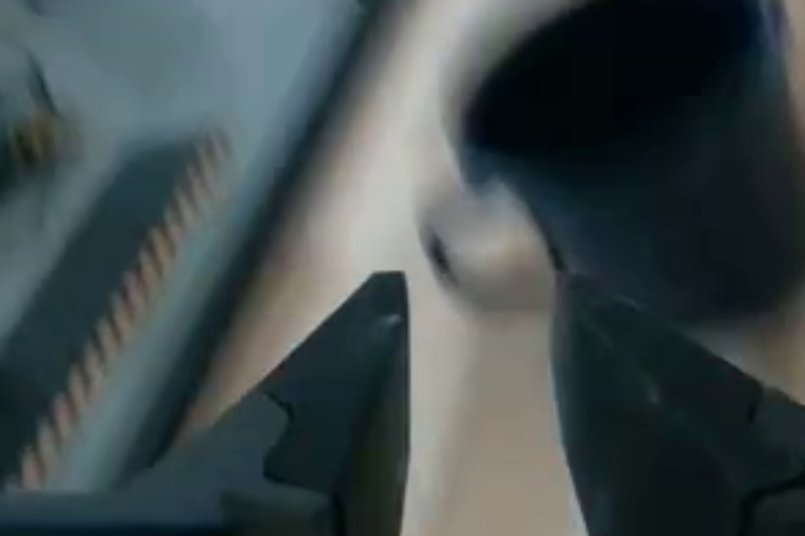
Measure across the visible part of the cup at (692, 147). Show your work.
Real size ≈ 8.0 cm
Edges: (509, 189), (798, 124)
Size in pixels = sqrt((798 - 509)^2 + (189 - 124)^2) = 296 px
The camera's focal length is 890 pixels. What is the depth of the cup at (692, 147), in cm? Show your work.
Depth = focal length * real size / size in pixels = 890 * 8.0 / 296 = 24.1 cm
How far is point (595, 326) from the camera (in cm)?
9.0
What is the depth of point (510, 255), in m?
0.338
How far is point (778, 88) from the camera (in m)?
0.228
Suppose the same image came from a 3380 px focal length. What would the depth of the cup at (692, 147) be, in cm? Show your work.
Depth = focal length * real size / size in pixels = 3380 * 8.0 / 296 = 91.4 cm
